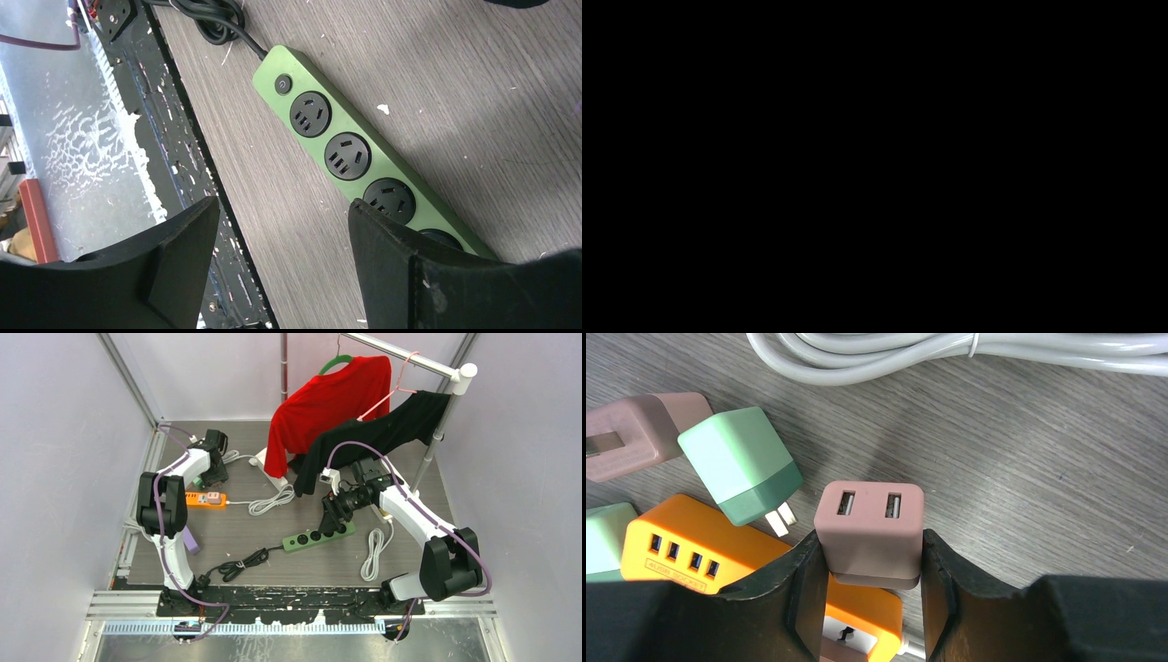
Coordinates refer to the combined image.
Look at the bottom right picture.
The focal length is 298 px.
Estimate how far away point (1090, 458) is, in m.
0.147
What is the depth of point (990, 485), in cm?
15.7
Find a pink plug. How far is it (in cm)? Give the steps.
Position in the image: (873, 528)
Edge pixels: (817, 532), (922, 536)
Size in pixels = sqrt((922 - 817)**2 + (536 - 532)**2) = 105 px
Actual size ~ 3.8 cm
Depth = focal length * actual size / size in pixels = 298 * 3.8 / 105 = 10.8 cm
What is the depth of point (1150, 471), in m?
0.147
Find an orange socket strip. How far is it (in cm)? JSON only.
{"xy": [689, 540], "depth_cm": 14.9}
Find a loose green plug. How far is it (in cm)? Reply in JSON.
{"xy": [737, 464], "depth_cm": 12.0}
